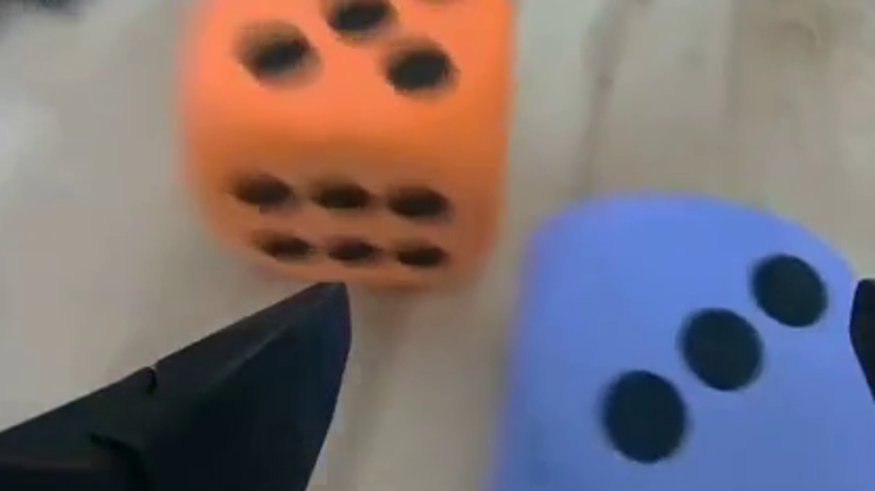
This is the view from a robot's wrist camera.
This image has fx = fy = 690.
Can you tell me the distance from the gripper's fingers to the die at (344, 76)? About 8.6 cm.
